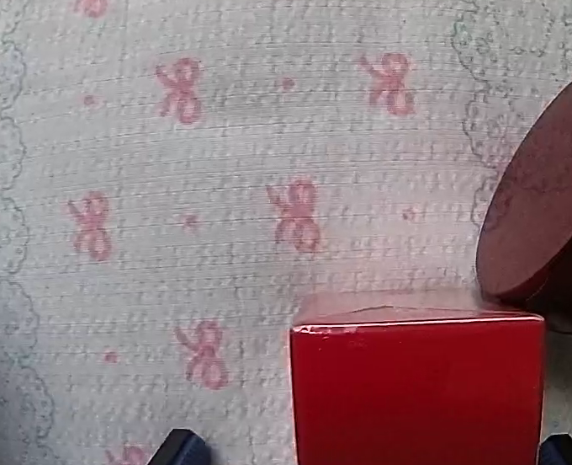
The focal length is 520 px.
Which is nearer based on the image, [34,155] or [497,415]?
[497,415]

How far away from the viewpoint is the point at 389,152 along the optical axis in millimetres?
110

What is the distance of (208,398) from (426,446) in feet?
0.181

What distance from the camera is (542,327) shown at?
0.071 m

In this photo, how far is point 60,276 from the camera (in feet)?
0.373

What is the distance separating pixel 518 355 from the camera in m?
0.071

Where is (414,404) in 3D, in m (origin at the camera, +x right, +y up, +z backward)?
(0.019, -0.025, -0.072)

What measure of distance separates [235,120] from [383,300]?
5.0 centimetres

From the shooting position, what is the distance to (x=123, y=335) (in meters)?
0.112

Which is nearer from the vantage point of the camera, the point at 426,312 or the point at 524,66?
the point at 426,312

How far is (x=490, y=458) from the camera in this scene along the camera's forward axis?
0.071 m

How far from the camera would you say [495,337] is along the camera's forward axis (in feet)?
0.234

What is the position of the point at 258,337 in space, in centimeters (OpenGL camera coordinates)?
(-0.6, -2.2, -11.1)

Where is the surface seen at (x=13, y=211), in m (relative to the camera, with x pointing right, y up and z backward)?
(-0.067, 0.007, -0.115)

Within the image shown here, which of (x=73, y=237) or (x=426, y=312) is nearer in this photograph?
(x=426, y=312)

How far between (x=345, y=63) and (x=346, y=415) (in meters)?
0.075

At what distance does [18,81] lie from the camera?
4.54 inches

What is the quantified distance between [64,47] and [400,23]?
80 millimetres

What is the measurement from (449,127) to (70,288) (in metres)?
0.093

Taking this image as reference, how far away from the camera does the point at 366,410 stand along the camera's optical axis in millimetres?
73

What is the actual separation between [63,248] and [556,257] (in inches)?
4.02
